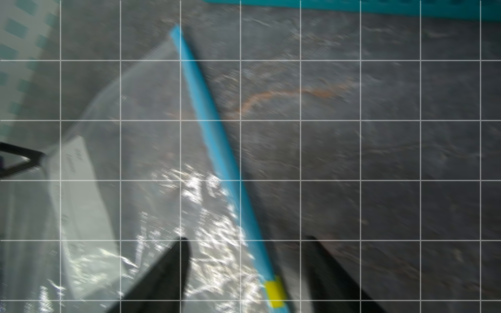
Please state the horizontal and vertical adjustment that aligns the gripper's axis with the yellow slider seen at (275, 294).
right by 2.0 centimetres, then down by 4.0 centimetres

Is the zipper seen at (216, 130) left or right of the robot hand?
left

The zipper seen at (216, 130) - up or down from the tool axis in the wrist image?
up

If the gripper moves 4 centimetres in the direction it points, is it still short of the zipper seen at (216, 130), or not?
yes

